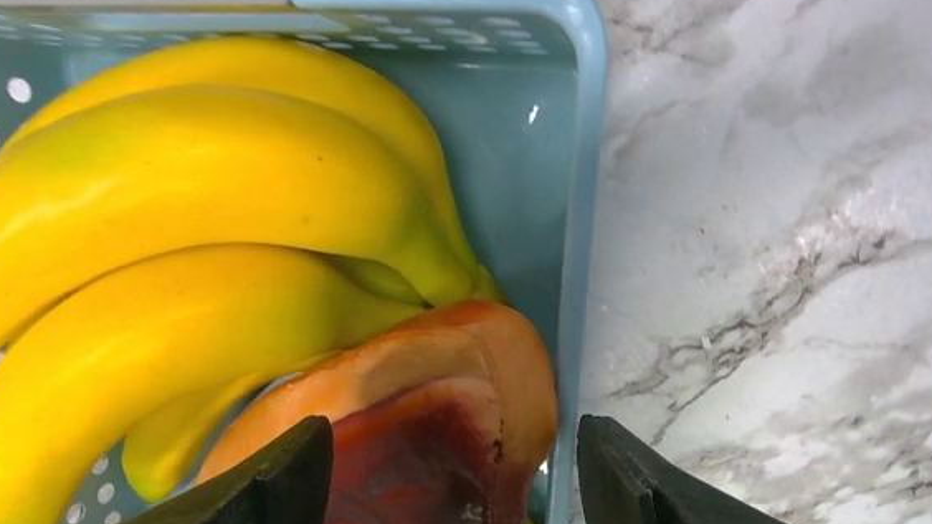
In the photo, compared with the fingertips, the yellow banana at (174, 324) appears higher.
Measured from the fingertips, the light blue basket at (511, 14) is 0.09 metres away.
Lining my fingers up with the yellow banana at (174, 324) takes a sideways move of 0.07 metres left.
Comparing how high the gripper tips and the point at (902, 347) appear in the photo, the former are lower.
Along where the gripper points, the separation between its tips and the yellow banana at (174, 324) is 0.02 metres.
